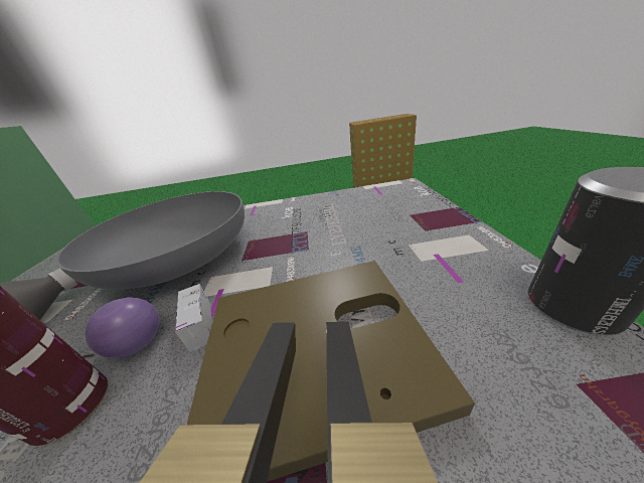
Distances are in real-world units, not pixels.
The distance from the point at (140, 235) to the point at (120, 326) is 27 cm.
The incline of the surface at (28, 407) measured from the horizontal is 90°.
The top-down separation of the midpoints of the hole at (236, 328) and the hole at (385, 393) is 14 cm.
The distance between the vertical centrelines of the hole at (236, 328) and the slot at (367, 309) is 13 cm.
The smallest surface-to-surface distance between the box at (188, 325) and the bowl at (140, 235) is 3 cm.
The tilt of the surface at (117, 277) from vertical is 8°.
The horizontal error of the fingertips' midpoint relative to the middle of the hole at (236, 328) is 10 cm.
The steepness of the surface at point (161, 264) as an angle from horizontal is 84°.
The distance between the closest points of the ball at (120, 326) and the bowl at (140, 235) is 3 cm.
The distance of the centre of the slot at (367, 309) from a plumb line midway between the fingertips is 8 cm.
